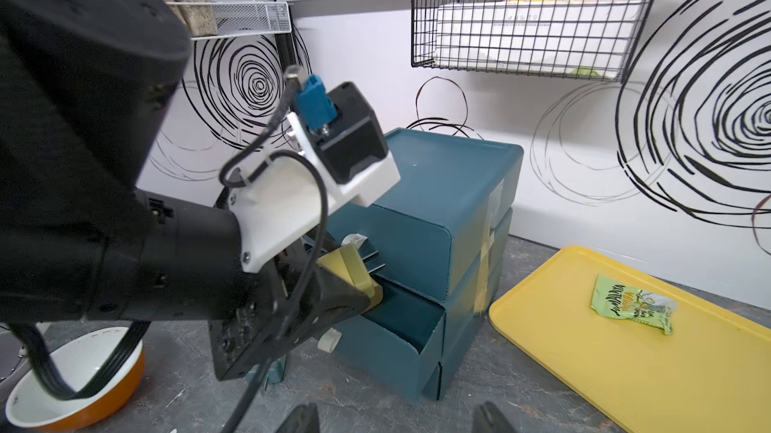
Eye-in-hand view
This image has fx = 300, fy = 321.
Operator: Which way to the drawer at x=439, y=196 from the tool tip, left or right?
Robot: Right
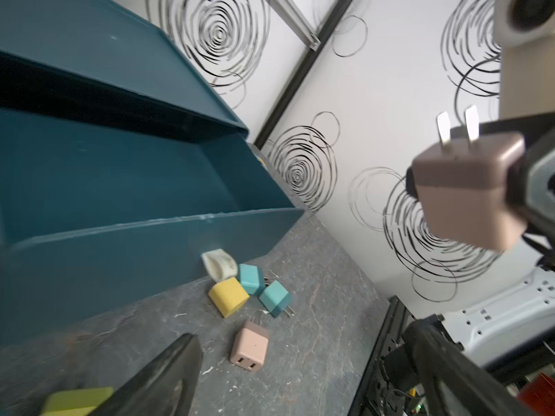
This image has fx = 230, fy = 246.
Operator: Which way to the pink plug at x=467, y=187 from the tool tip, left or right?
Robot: Right
